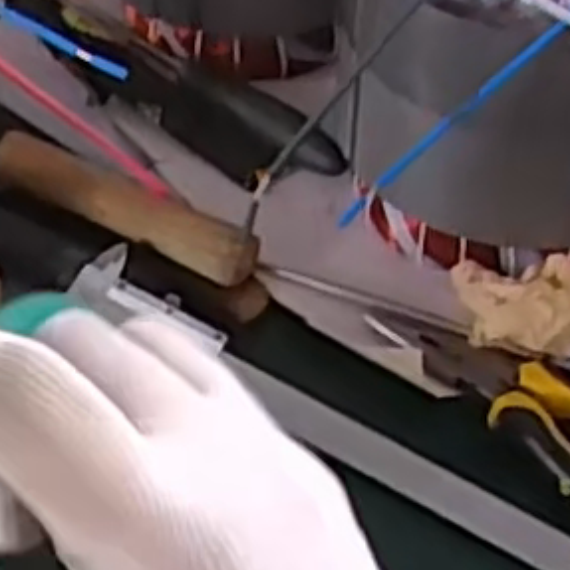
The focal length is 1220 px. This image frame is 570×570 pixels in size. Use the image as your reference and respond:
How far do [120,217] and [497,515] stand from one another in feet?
0.658

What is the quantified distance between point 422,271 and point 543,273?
6.4cm

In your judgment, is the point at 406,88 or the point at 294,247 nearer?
the point at 406,88

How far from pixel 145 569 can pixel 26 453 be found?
1.07 inches

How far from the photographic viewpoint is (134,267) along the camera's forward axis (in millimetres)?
510

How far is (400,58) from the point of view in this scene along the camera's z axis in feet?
1.562

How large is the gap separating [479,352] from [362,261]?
0.294 feet

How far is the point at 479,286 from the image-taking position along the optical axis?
0.497m

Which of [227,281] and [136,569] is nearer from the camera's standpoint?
[136,569]

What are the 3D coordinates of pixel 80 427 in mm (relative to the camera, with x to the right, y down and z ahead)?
(-33, 23, 200)

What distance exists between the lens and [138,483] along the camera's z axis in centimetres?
20.1

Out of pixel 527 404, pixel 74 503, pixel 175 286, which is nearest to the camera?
pixel 74 503

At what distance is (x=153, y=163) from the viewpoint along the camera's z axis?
0.578 meters

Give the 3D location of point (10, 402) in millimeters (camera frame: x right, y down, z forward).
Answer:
(-44, 19, 198)

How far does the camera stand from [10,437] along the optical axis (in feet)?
0.649

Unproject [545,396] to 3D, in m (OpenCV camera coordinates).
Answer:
(0.100, 0.043, 0.468)

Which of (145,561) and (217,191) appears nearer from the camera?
(145,561)

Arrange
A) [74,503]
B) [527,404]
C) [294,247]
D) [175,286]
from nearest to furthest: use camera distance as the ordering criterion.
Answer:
[74,503], [527,404], [175,286], [294,247]

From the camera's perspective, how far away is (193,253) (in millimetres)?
504

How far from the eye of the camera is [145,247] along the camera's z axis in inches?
20.31

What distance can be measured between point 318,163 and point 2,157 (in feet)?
0.469

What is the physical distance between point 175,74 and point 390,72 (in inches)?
6.52

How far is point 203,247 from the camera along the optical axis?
0.504m
